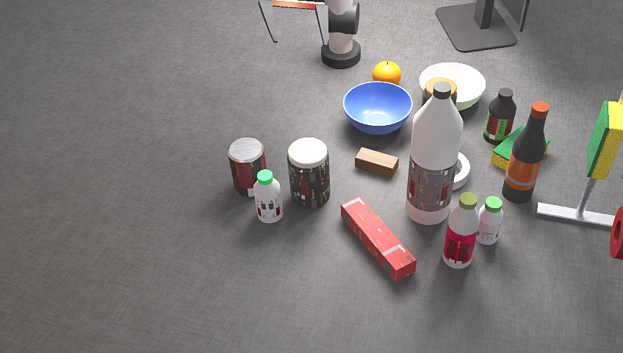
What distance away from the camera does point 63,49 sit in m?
1.749

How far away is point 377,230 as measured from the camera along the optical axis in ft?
3.942

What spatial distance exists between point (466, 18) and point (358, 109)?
50.1 cm

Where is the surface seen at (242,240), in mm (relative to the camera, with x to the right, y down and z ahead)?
(-138, 126, 1248)

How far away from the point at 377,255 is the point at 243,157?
32.7 cm

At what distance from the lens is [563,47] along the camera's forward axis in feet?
5.397

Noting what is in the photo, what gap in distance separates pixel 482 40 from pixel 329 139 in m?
0.543

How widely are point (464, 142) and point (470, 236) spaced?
0.360m

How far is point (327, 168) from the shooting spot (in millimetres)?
1238

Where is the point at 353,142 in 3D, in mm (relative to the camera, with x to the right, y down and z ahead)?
(94, -78, 1430)

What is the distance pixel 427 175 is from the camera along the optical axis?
3.787 ft

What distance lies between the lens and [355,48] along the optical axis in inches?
64.05

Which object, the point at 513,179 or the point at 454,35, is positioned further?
the point at 454,35

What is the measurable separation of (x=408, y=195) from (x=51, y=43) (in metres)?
1.145

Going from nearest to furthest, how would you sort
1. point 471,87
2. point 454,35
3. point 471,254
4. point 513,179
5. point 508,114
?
1. point 471,254
2. point 513,179
3. point 508,114
4. point 471,87
5. point 454,35

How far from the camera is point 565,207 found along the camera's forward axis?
4.158 feet

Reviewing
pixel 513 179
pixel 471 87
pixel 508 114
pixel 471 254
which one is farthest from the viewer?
pixel 471 87

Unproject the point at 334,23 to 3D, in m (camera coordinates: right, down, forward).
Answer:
(0.057, -0.376, 1.540)

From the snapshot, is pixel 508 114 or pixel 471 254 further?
pixel 508 114

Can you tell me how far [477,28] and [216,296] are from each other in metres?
1.039

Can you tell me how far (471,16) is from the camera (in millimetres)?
1749

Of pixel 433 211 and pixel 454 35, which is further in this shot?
pixel 454 35

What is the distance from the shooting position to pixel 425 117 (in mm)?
1087
